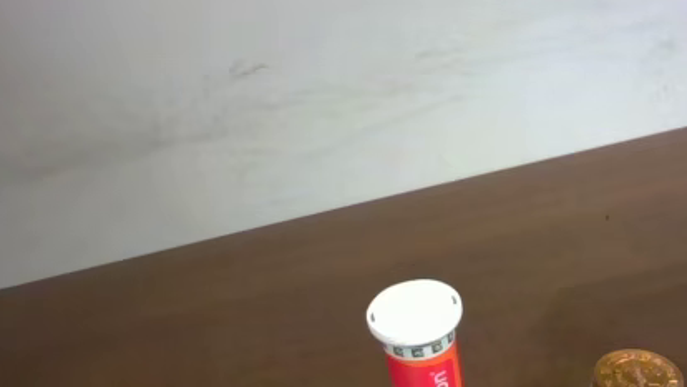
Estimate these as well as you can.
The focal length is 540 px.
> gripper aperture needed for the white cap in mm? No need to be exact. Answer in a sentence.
The true width of the white cap is 32 mm.
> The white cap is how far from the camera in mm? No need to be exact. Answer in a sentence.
The distance from the camera to the white cap is 182 mm.
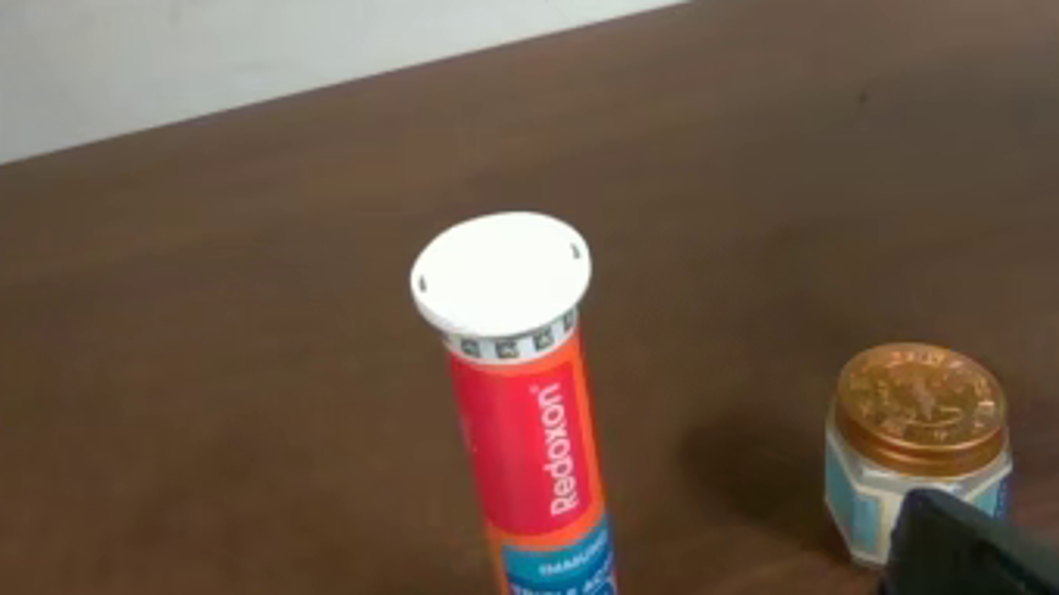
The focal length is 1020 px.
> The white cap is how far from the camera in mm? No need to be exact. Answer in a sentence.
The distance from the camera to the white cap is 183 mm.
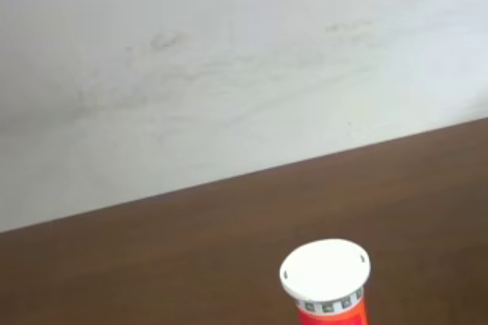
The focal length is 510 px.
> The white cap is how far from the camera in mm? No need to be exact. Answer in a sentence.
The distance from the camera to the white cap is 182 mm.
